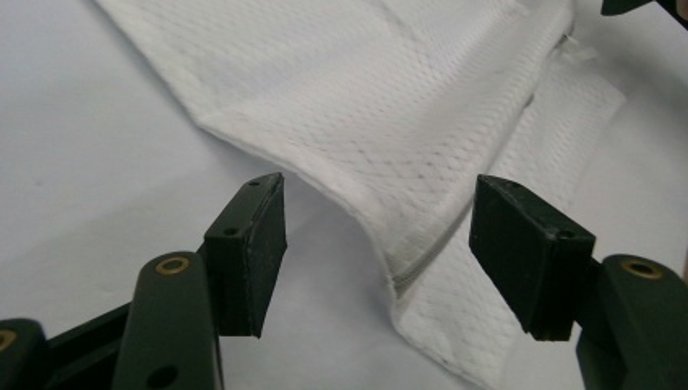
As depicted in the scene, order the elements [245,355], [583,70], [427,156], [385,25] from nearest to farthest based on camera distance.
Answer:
[245,355] → [427,156] → [385,25] → [583,70]

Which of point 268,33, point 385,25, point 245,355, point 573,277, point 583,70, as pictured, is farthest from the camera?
point 583,70

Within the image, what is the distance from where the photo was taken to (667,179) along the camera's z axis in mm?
269

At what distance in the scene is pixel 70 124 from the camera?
0.131 m

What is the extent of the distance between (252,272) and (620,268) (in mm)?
72

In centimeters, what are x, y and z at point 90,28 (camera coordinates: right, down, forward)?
(-10.8, -7.1, 14.9)

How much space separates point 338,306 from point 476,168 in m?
0.081

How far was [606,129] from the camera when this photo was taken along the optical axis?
264 mm

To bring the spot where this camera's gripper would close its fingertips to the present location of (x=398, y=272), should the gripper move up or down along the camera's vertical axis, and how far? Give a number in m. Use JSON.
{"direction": "down", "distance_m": 0.023}

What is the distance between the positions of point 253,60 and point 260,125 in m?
0.037

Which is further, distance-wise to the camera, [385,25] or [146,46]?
[385,25]

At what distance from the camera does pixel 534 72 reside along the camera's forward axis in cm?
21.5

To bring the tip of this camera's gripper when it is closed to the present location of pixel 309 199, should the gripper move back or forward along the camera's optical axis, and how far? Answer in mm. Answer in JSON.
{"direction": "forward", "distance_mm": 42}

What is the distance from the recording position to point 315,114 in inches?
6.65

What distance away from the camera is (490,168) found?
7.06 inches

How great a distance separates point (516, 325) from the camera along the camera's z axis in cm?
16.2

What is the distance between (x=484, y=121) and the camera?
17.1 cm

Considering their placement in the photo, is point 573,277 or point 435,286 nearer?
point 573,277

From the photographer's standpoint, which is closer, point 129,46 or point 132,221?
point 132,221

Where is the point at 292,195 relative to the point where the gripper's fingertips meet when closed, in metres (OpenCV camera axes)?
(-0.032, -0.002, 0.040)

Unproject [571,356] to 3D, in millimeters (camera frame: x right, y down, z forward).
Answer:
(113, 80, 173)

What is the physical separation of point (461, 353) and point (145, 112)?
0.164 meters

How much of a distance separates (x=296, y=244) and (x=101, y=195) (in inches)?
2.86

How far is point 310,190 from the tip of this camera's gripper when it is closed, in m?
0.050

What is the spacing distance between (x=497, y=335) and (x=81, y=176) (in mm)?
179

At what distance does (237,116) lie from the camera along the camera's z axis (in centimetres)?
15.5

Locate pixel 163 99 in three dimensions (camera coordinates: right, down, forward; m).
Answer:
(-0.076, -0.040, 0.148)
